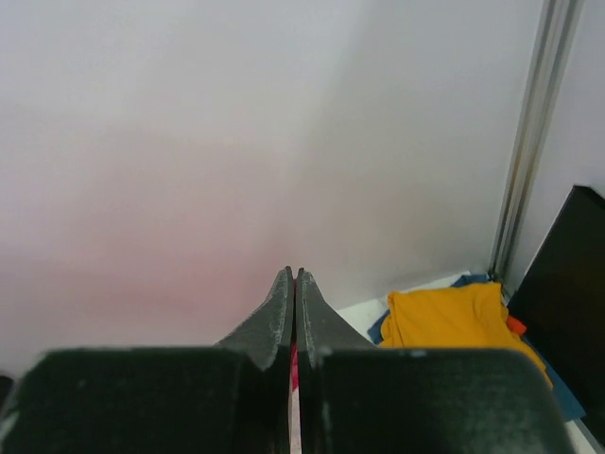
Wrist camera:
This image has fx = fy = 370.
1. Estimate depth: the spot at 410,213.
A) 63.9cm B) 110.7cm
A
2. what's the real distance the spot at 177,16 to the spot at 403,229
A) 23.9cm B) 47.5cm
B
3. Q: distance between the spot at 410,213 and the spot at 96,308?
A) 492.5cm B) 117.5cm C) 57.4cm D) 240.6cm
C
